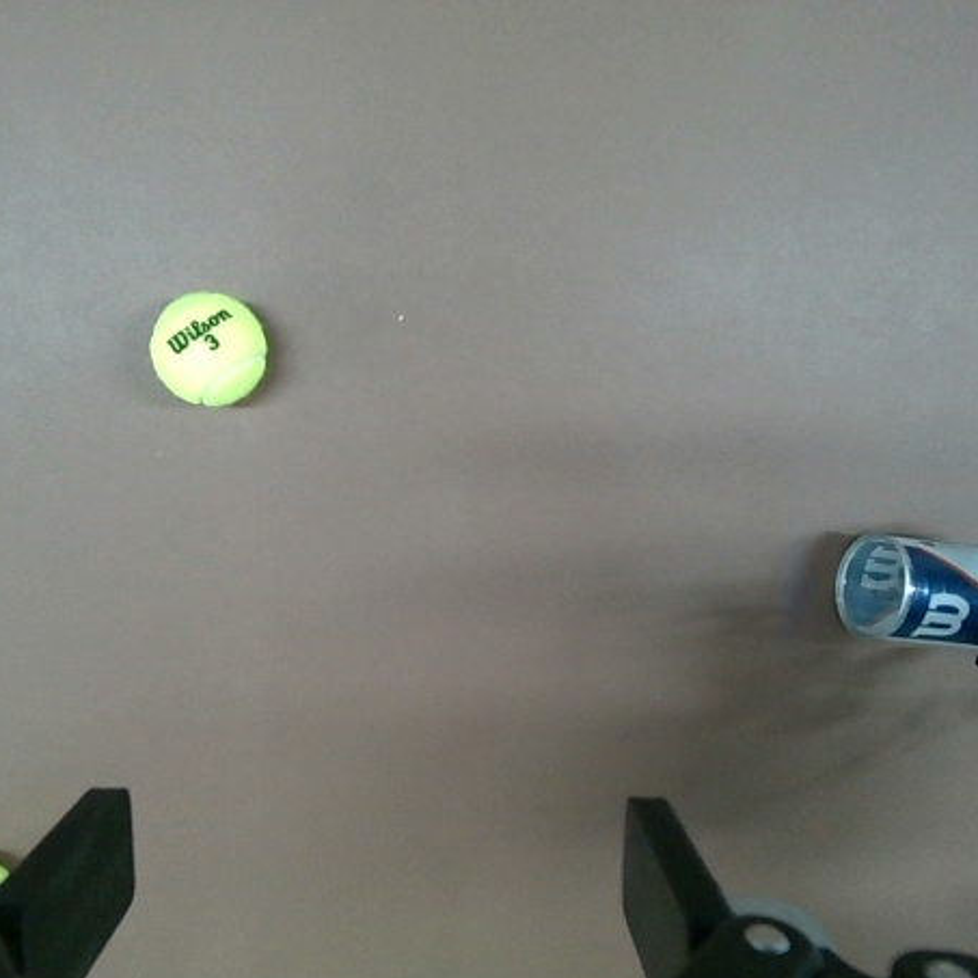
how much further forward from the fingertips to the ball located at (206, 335) 0.336 m
Q: Based on the wrist camera image, which vertical direction must the end effector shift to point directly at the ball located at (206, 335)? Up
In the photo, does the ball located at (206, 335) appear to the left of the hand? Yes
